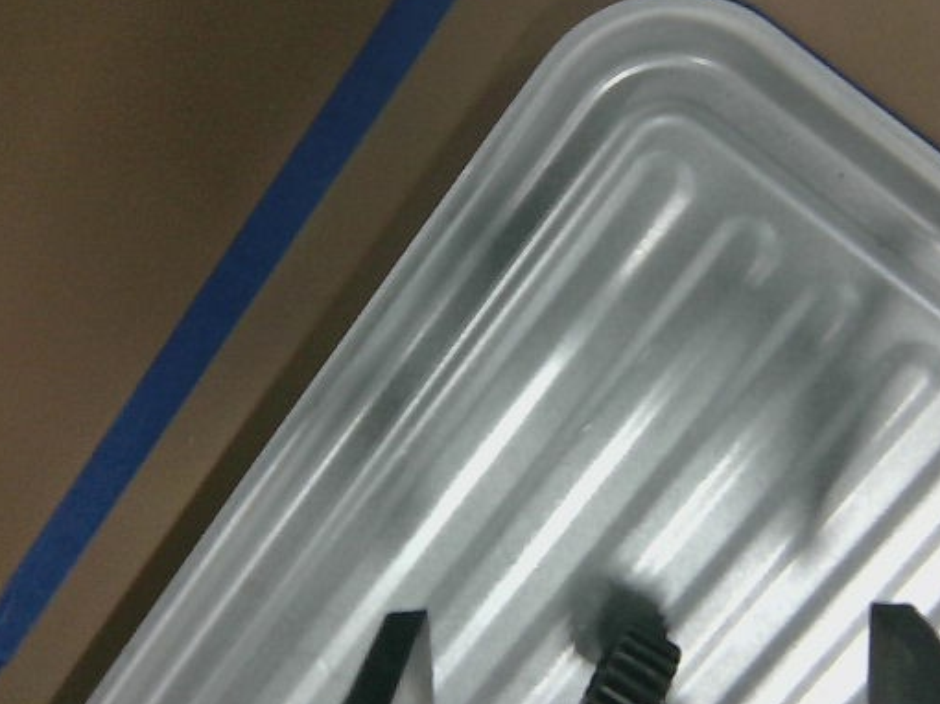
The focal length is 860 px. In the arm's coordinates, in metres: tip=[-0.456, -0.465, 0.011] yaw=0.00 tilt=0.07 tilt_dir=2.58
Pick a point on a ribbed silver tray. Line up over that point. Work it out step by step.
Ribbed silver tray: pixel (692, 255)
Where the gripper would land: (645, 618)
Gap right in the picture: about 0.011 m
Gap up in the picture: about 0.072 m
Picture right, in the arm's axes = (cos(yaw), sin(yaw)) = (cos(0.00), sin(0.00)) = (1.000, 0.000)
Picture up, in the arm's axes = (-sin(yaw), cos(yaw)) = (0.000, 1.000)
Move = gap right * picture right + gap up * picture up = 0.011 * (1.000, 0.000) + 0.072 * (0.000, 1.000) = (0.011, 0.072) m
New position = tip + move = (-0.456, -0.465) + (0.011, 0.072) = (-0.445, -0.393) m
Length of the move = sqrt(0.011^2 + 0.072^2) = 0.073 m
Lined up before the move (within 0.02 m)? 0.073 >= 0.02, so no
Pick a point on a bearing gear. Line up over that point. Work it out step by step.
Bearing gear: pixel (629, 684)
Where the gripper would land: (645, 618)
Gap right in the picture: about -0.003 m
Gap up in the picture: about -0.009 m
Picture right, in the arm's axes = (cos(yaw), sin(yaw)) = (cos(0.00), sin(0.00)) = (1.000, 0.000)
Picture up, in the arm's axes = (-sin(yaw), cos(yaw)) = (0.000, 1.000)
Move = gap right * picture right + gap up * picture up = -0.003 * (1.000, 0.000) + (-0.009) * (0.000, 1.000) = (-0.003, -0.009) m
New position = tip + move = (-0.456, -0.465) + (-0.003, -0.009) = (-0.459, -0.474) m
Length of the move = sqrt((-0.003)^2 + (-0.009)^2) = 0.009 m
Lined up before the move (within 0.02 m)? 0.009 < 0.02, so yes
